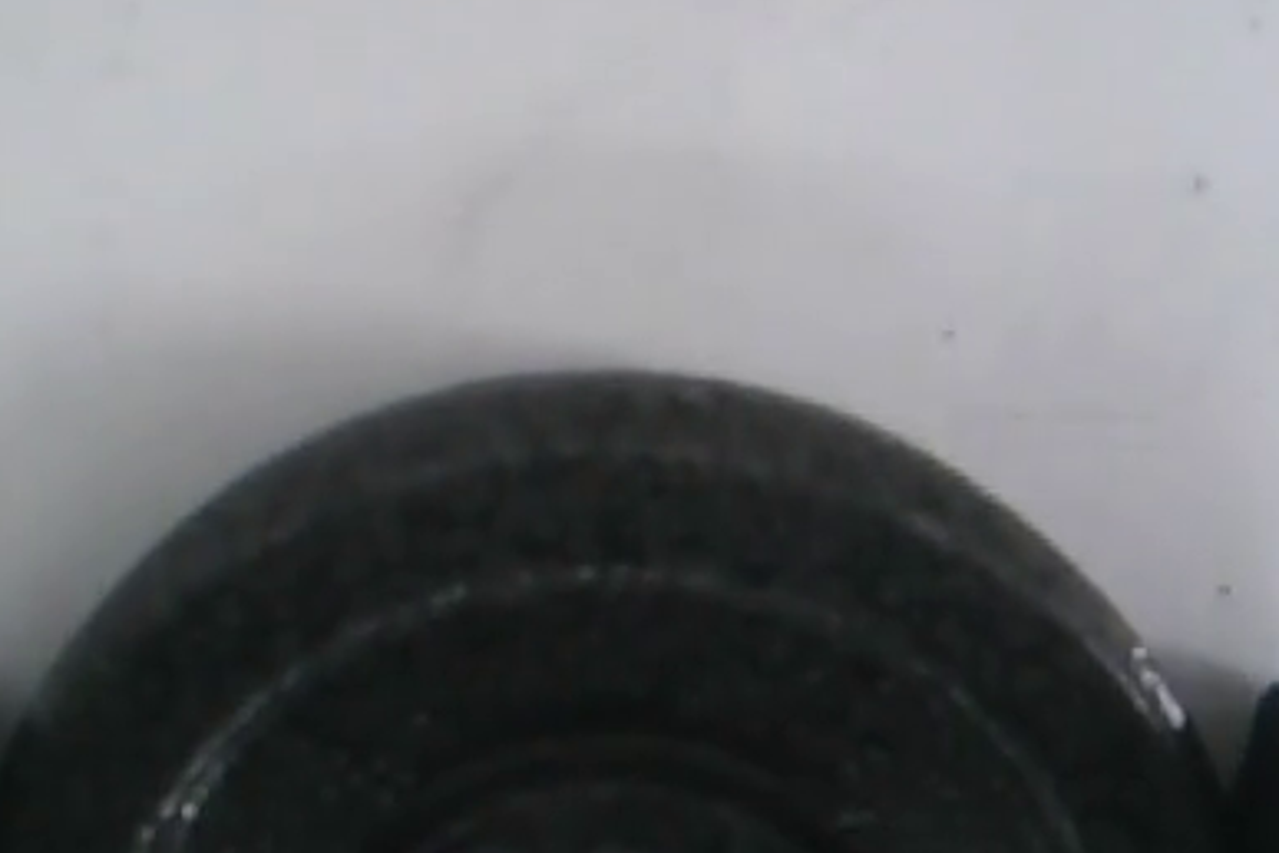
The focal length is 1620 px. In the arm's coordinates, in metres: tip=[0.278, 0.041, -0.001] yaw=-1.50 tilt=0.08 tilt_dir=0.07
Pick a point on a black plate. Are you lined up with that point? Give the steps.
Black plate: pixel (603, 639)
Where the gripper would land: (618, 792)
Gap right in the image ≈ -0.002 m
Gap up in the image ≈ 0.018 m
Image right, in the arm's axes = (cos(yaw), sin(yaw)) = (cos(-1.50), sin(-1.50)) = (0.071, -0.997)
Image up, in the arm's axes = (-sin(yaw), cos(yaw)) = (0.997, 0.071)
Move = gap right × image right + gap up × image up = -0.002 × (0.071, -0.997) + 0.018 × (0.997, 0.071) = (0.018, 0.003) m
Goal = tip + move = (0.278, 0.041) + (0.018, 0.003) = (0.296, 0.044) m
Length of the move = √(0.018² + 0.003²) = 0.018 m
Lined up (within 0.02 m)? 0.018 < 0.02, so yes
